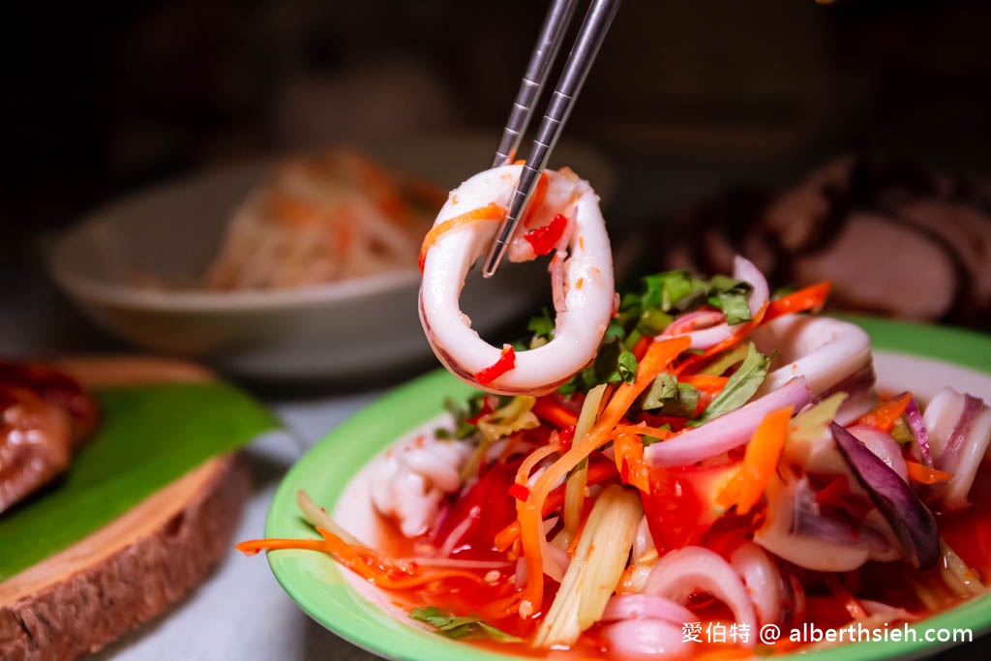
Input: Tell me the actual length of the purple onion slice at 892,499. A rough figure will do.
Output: around 37mm
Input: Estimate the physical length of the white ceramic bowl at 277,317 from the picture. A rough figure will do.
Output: around 197mm
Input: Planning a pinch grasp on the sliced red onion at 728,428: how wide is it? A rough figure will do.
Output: around 7mm
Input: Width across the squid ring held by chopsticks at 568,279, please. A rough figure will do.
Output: around 43mm
